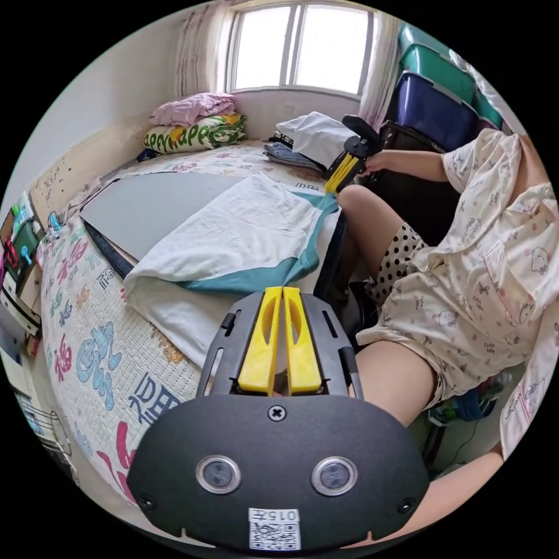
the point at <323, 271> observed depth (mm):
476
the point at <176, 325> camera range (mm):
322
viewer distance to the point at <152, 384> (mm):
248
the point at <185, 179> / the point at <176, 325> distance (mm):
914
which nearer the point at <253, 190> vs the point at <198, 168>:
point at <253, 190>
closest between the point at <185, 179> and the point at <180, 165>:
point at <185, 179>
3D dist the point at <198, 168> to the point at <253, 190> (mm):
703
